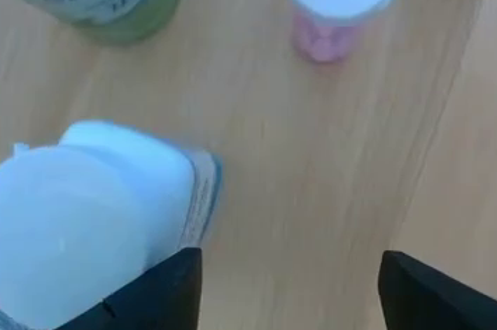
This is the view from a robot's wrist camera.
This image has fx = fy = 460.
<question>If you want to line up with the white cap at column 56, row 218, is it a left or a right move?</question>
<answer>left</answer>
